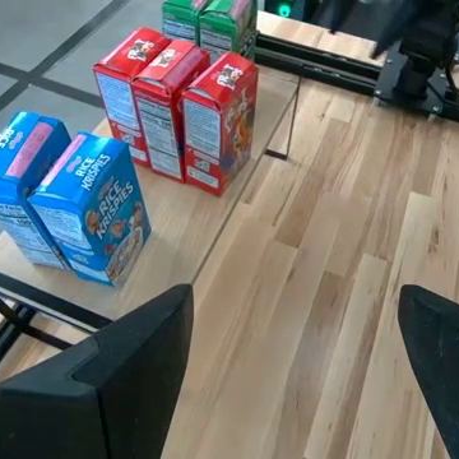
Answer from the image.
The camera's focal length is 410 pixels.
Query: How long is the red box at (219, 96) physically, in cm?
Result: 13.6 cm
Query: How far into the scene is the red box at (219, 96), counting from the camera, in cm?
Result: 35.0 cm
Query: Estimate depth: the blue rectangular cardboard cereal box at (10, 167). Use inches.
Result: 11.6 in
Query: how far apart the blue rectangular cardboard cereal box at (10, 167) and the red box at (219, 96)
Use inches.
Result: 6.7 in
